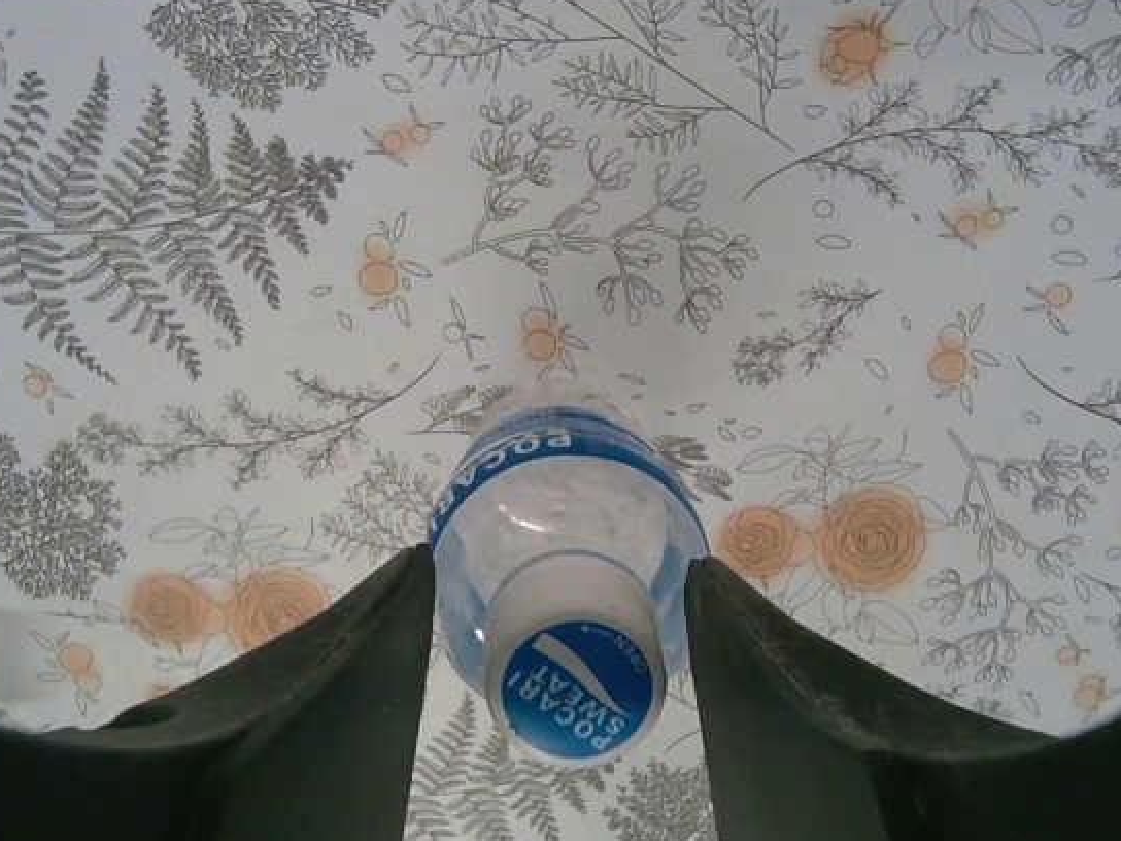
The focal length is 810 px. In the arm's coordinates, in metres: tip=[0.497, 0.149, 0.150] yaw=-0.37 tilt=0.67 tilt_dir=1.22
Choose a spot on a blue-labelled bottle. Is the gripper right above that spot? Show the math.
Blue-labelled bottle: at (567, 512)
Going straight down, the gripper lands at: (559, 568)
Gap right in the image ≈ 0.001 m
Gap up in the image ≈ 0.009 m
Image right, in the arm's axes = (cos(yaw), sin(yaw)) = (cos(-0.37), sin(-0.37)) = (0.932, -0.362)
Image up, in the arm's axes = (-sin(yaw), cos(yaw)) = (0.362, 0.932)
Move = gap right · image right + gap up · image up = 0.001 · (0.932, -0.362) + 0.009 · (0.362, 0.932) = (0.004, 0.008) m
New position = tip + move = (0.497, 0.149) + (0.004, 0.008) = (0.501, 0.157) m
Distance to move = √(0.004² + 0.008²) = 0.009 m
Lined up (within 0.02 m)? 0.009 < 0.02, so yes
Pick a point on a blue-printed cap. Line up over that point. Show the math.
Blue-printed cap: at (584, 683)
Going straight down, the gripper lands at: (559, 568)
Gap right in the image ≈ 0.004 m
Gap up in the image ≈ -0.011 m
Image right, in the arm's axes = (cos(yaw), sin(yaw)) = (cos(-0.37), sin(-0.37)) = (0.932, -0.362)
Image up, in the arm's axes = (-sin(yaw), cos(yaw)) = (0.362, 0.932)
Move = gap right · image right + gap up · image up = 0.004 · (0.932, -0.362) + (-0.011) · (0.362, 0.932) = (0.000, -0.012) m
New position = tip + move = (0.497, 0.149) + (0.000, -0.012) = (0.497, 0.137) m
Distance to move = √(0.000² + (-0.012)²) = 0.012 m
Lined up to begin with (within 0.02 m)? 0.012 < 0.02, so yes
